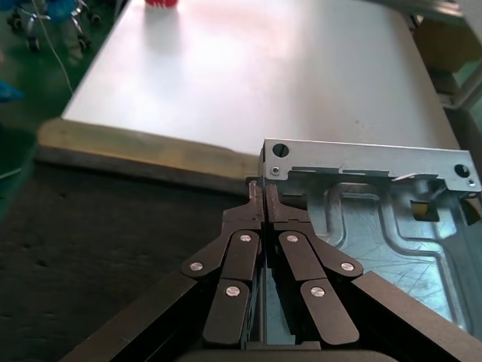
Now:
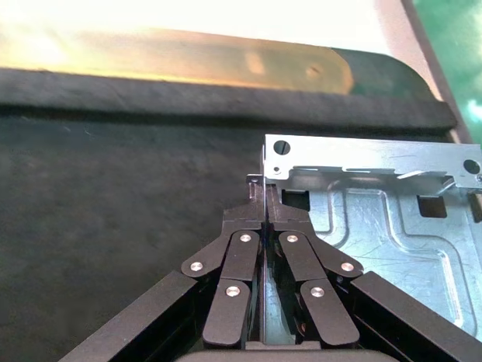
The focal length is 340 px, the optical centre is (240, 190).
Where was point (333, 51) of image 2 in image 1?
hidden
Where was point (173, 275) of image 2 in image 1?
on the gripper
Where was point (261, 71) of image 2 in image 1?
hidden
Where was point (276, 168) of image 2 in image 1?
moved
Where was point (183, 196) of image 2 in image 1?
hidden
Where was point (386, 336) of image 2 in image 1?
on the gripper
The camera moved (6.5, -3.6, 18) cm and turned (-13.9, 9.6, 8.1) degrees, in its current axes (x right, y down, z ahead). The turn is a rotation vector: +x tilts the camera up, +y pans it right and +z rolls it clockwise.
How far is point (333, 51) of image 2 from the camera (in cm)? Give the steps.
Match in image 1: hidden, so can't triangulate
Depth by eye ≈ 23.2 cm
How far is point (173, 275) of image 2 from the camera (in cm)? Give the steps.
Match in image 1: it moves with the camera, so can't triangulate
Depth by eye ≈ 9.7 cm
